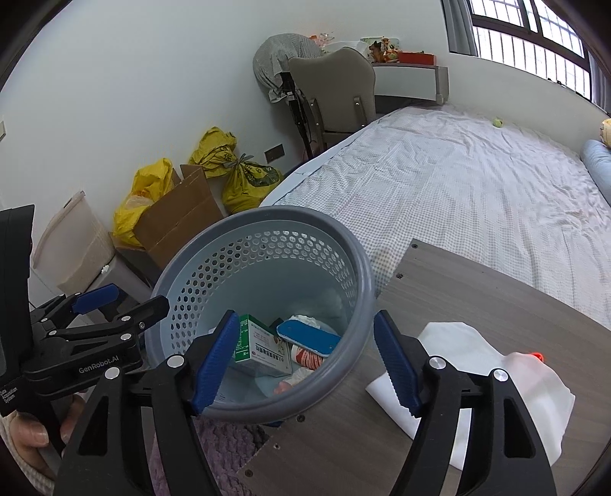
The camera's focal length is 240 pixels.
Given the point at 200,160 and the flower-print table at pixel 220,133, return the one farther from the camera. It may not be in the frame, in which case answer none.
none
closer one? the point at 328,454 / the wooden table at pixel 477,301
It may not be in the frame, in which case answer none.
the point at 328,454
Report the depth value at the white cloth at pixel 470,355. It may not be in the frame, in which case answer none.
15.6 cm
